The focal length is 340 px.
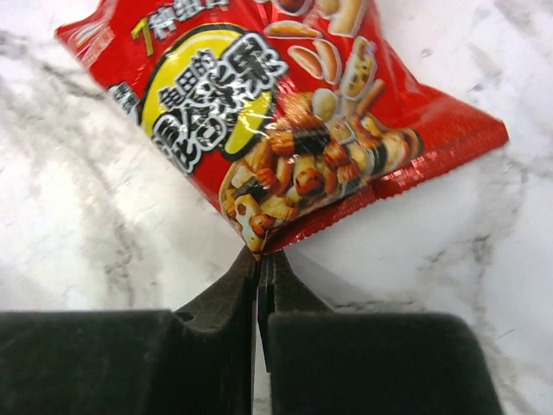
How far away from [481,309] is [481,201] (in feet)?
0.160

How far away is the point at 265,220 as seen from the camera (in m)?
0.107

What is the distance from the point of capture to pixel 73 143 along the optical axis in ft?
0.496

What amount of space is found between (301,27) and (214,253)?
9.9 cm

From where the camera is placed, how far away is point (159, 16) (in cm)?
10.1

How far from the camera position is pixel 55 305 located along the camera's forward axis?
0.528ft

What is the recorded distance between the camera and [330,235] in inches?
5.95

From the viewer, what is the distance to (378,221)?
5.90 inches

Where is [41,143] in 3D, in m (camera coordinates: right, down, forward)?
(-0.107, -0.029, 0.152)

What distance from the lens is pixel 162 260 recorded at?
0.156 meters

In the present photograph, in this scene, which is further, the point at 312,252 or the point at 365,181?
the point at 312,252

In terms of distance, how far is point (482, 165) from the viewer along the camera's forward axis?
0.476 ft

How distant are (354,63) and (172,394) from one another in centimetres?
10.2

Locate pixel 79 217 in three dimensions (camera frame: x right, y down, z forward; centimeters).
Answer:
(-9.1, 0.4, 15.5)

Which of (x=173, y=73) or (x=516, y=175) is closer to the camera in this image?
(x=173, y=73)

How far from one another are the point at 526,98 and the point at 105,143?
18.2cm

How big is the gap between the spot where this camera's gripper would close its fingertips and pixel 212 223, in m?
0.026

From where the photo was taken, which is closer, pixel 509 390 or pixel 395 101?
pixel 395 101

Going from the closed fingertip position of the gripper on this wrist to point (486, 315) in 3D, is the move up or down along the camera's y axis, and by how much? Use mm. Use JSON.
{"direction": "down", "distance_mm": 30}

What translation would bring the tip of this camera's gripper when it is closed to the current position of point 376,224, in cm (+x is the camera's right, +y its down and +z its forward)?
(5.0, -1.2, 0.1)

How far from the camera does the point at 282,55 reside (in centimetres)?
10.0

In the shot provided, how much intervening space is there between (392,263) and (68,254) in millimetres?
149

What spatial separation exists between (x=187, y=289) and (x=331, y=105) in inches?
4.13

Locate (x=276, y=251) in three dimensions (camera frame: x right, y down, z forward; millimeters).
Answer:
(-1, 15, 125)

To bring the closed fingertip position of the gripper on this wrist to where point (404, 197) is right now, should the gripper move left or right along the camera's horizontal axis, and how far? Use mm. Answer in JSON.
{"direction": "right", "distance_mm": 62}
